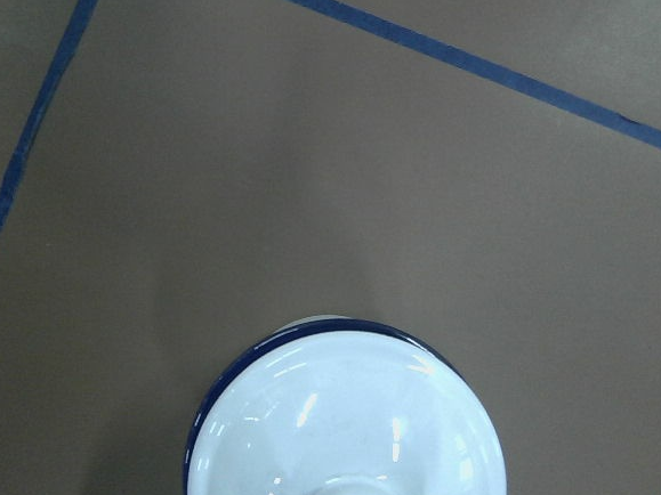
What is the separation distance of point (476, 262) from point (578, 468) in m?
0.126

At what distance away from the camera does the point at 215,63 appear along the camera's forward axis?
290mm

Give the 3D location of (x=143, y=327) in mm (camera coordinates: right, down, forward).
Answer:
(-100, 43, 282)

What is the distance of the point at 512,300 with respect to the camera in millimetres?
293

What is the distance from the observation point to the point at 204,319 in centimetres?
28.4

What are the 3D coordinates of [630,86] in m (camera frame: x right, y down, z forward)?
(0.168, -0.091, 0.302)

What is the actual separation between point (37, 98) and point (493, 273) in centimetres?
26.5

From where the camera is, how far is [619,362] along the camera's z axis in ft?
0.969

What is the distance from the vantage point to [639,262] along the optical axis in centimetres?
29.8

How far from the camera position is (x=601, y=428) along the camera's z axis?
0.293 meters

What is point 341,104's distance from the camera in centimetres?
29.3

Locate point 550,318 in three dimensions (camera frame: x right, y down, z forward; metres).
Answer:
(0.121, 0.039, 0.294)

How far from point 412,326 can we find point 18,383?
0.212 meters

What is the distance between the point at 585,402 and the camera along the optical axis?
0.293 meters

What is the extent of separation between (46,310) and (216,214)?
103 mm

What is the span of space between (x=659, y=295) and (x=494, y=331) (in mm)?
95

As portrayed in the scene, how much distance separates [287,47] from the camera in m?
0.292

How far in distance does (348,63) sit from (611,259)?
7.14 inches

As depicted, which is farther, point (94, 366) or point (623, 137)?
point (623, 137)
